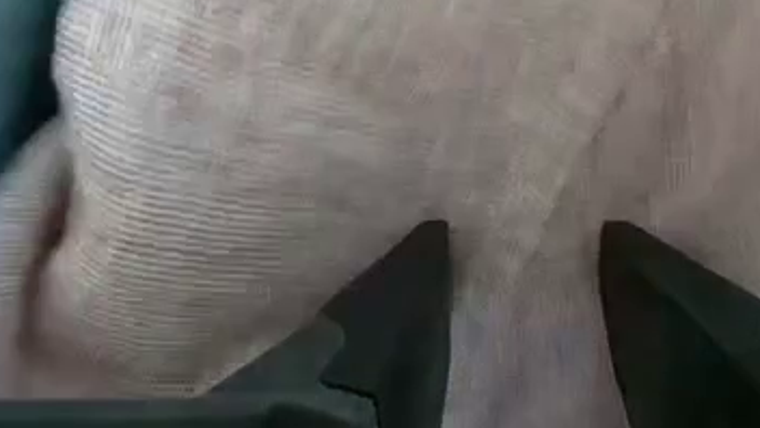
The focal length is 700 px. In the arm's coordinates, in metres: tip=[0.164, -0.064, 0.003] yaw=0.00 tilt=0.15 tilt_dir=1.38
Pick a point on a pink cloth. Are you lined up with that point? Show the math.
Pink cloth: pixel (519, 271)
Spot straight below the gripper: (523, 258)
Offset right in the image ≈ -0.001 m
Offset up in the image ≈ -0.002 m
Image right, in the arm's axes = (cos(yaw), sin(yaw)) = (cos(0.00), sin(0.00)) = (1.000, 0.000)
Image up, in the arm's axes = (-sin(yaw), cos(yaw)) = (0.000, 1.000)
Move = offset right × image right + offset up × image up = -0.001 × (1.000, 0.000) + (-0.002) × (0.000, 1.000) = (-0.001, -0.002) m
New position = tip + move = (0.164, -0.064) + (-0.001, -0.002) = (0.163, -0.066) m
Distance to move = √((-0.001)² + (-0.002)²) = 0.002 m
Lined up (within 0.02 m)? 0.002 < 0.02, so yes
